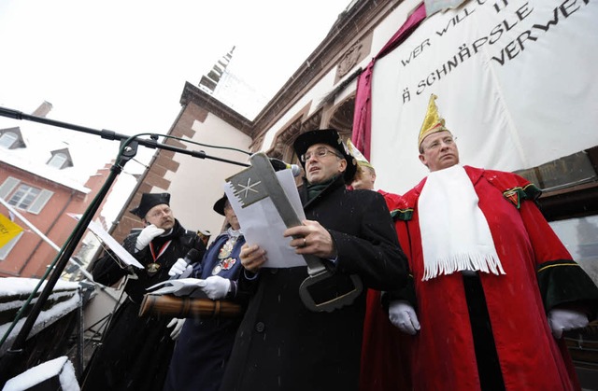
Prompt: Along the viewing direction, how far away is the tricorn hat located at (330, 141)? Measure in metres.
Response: 1.26 m

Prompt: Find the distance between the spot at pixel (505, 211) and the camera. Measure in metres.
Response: 1.09 m

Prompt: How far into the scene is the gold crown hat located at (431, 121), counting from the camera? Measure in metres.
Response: 1.65 m

